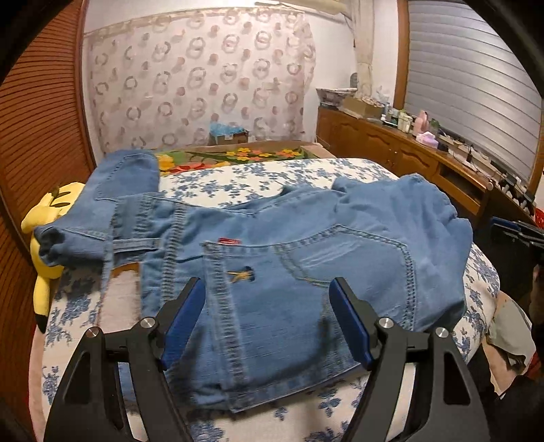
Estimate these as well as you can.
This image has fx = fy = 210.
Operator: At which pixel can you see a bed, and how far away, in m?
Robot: x=255, y=180, 0.36 metres
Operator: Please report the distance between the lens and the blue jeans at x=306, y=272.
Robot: 0.16 metres.
